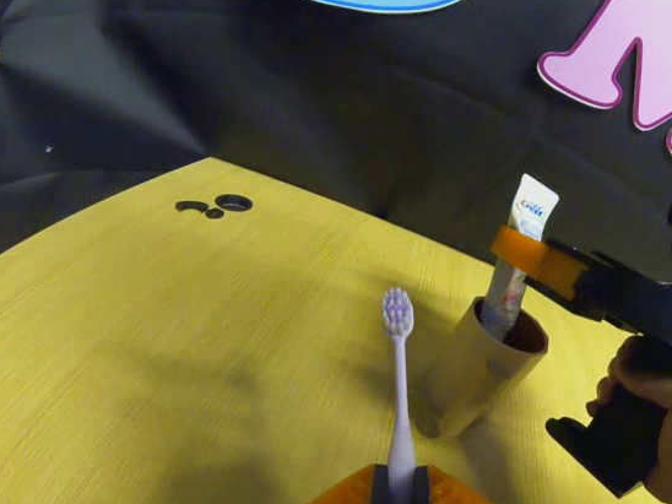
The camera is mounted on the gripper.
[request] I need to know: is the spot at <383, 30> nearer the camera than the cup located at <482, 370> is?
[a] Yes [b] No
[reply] [b] No
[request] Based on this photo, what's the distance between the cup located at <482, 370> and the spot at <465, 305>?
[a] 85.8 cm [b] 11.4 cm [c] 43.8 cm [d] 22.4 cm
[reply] [d] 22.4 cm
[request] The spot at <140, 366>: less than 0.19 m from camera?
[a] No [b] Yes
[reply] [a] No
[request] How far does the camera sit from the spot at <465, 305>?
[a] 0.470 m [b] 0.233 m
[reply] [a] 0.470 m
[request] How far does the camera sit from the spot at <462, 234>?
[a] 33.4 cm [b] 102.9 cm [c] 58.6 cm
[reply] [c] 58.6 cm
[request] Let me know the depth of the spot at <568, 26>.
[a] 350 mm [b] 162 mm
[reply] [a] 350 mm
